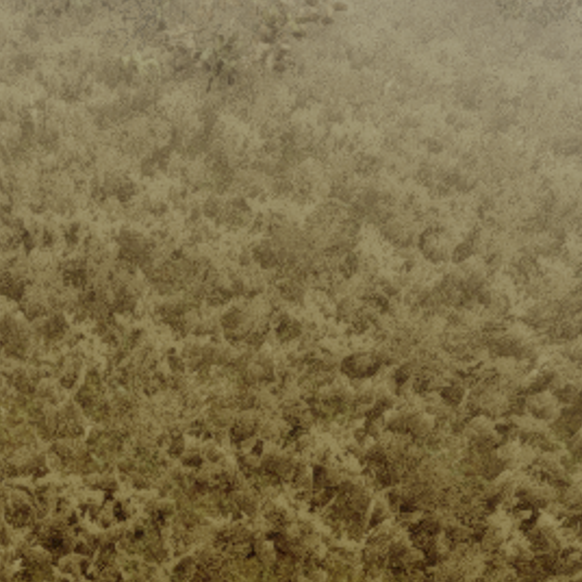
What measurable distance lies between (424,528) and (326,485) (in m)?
0.81

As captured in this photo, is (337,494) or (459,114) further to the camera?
(459,114)

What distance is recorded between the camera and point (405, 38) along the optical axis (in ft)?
30.7

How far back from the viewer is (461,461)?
20.4ft

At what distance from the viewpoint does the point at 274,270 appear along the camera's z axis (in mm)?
6554

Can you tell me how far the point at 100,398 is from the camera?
5464 mm

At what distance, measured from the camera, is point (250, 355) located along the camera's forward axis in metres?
6.19

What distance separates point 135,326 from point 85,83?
3658 millimetres

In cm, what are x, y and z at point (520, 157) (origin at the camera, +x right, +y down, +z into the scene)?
(260, -160, 916)

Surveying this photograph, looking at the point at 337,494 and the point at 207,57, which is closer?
the point at 337,494

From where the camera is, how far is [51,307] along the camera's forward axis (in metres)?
5.55

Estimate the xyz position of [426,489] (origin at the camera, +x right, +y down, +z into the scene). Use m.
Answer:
(0.93, 1.47, 5.46)

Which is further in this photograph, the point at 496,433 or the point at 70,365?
the point at 496,433

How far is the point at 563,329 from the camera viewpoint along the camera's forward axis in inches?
303

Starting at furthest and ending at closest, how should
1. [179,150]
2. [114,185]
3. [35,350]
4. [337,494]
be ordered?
[179,150] → [114,185] → [35,350] → [337,494]

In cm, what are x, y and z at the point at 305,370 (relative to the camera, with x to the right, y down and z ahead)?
(7, 69, 624)

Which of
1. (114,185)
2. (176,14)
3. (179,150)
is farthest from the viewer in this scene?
(176,14)

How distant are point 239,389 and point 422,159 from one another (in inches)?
154

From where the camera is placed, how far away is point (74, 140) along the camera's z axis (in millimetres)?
6780

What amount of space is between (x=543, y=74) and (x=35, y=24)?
6849mm

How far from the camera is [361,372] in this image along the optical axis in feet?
21.2

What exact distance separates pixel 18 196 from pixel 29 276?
3.56 ft

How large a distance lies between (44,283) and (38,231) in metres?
0.75
